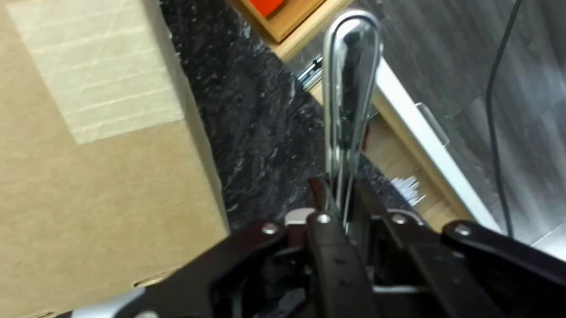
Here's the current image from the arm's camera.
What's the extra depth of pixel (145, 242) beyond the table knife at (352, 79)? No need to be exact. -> ~0.11 m
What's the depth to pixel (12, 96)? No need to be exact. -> ~0.19 m
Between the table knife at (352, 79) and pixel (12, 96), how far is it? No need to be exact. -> ~0.17 m
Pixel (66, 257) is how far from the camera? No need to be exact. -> ~0.25 m
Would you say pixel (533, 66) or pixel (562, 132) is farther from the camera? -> Pixel (562, 132)
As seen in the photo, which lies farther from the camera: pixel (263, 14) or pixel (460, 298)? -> Pixel (263, 14)
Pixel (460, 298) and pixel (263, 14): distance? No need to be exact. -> ~0.39 m
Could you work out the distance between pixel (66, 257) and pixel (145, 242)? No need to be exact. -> ~0.05 m
